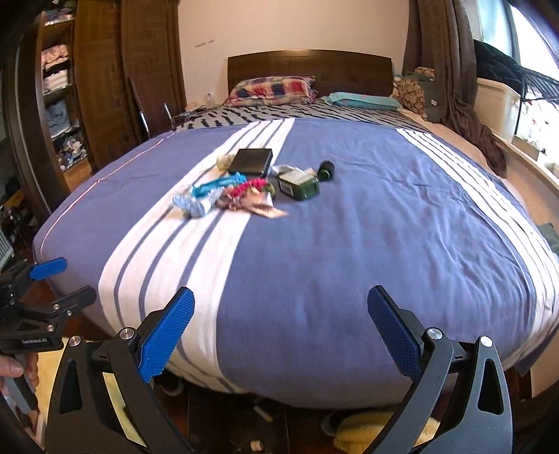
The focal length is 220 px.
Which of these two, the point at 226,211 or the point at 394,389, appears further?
the point at 226,211

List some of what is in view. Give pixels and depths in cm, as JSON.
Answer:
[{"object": "black flat box", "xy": [252, 161], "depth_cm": 39.0}, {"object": "green box", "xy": [299, 184], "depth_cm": 31.1}]

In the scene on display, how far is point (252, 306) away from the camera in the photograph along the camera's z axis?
0.193 metres

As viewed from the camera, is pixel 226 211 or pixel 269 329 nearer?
pixel 269 329

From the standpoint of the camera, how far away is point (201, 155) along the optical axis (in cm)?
55.1

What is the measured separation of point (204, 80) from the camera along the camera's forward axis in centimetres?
169.4

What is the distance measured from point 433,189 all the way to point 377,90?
5.417 ft

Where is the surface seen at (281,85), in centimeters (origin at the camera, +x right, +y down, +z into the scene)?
(1.4, -105.2, 131.3)

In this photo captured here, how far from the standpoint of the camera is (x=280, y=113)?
1.066 metres

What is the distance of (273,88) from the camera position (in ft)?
4.366

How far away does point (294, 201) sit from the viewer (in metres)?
0.317

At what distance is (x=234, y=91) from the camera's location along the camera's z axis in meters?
1.404

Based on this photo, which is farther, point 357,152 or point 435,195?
point 357,152

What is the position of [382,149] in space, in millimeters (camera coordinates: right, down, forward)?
(292, -226, 529)

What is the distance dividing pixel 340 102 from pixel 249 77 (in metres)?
0.899

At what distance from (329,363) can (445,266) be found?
0.175 metres

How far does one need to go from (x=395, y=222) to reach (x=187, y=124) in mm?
1236

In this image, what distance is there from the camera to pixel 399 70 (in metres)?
1.304
